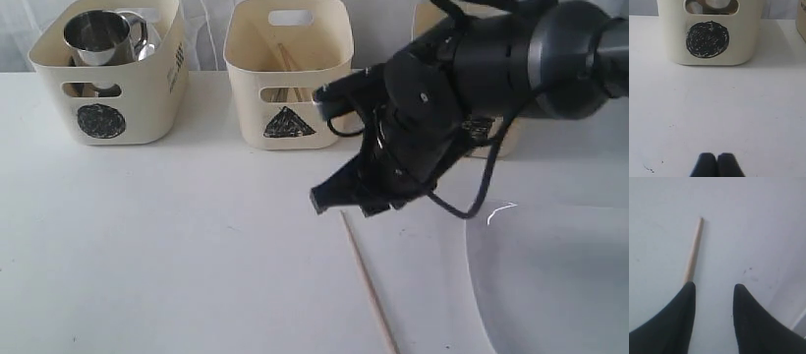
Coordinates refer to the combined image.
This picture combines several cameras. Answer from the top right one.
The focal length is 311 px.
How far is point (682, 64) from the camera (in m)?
0.515
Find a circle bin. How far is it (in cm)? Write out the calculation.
Position in the image: (708, 18)
Edge pixels: (659, 9), (761, 9)
Size in pixels = 761 - 659 = 102 px
Actual size ≈ 15.4 cm
Distance = focal length × actual size / size in pixels = 311 × 15.4 / 102 = 47.0 cm
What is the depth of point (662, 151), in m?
0.353
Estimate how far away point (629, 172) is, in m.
0.326
